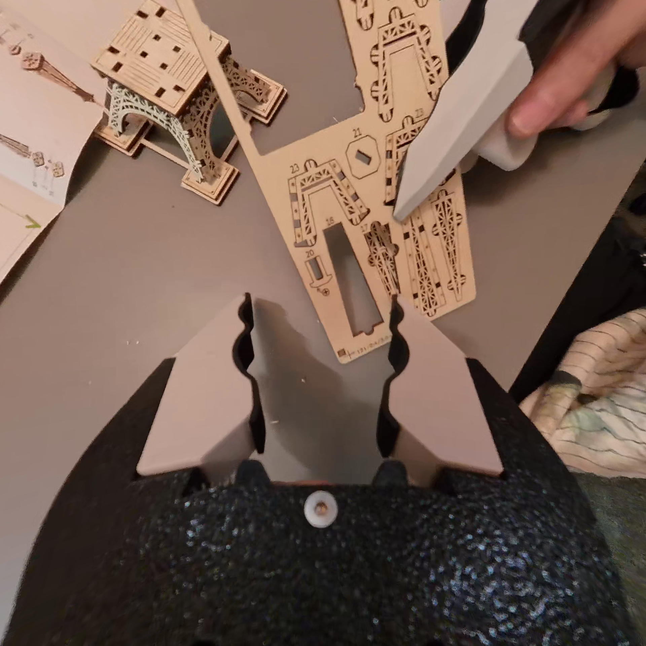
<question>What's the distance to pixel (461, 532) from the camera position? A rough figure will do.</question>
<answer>2in</answer>
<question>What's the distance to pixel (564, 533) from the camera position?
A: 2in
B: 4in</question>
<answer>A</answer>
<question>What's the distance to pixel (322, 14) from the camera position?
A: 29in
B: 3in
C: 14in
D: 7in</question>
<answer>D</answer>
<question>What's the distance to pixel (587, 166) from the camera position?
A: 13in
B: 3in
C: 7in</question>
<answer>C</answer>
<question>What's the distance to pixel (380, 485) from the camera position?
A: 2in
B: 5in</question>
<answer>A</answer>
